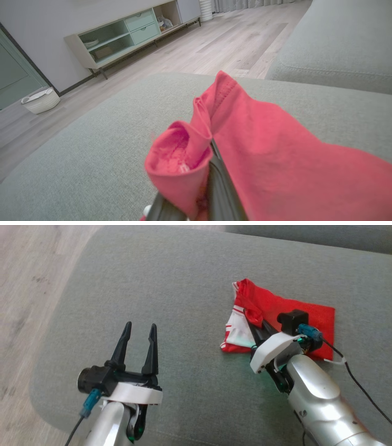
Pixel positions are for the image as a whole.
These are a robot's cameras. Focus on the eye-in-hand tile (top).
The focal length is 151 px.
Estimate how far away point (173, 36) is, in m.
2.502
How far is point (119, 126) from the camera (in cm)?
27.3
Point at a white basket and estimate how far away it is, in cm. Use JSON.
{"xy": [41, 99], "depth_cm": 145.8}
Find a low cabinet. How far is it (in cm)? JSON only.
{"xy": [128, 34], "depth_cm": 176.5}
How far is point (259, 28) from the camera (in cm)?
178.1
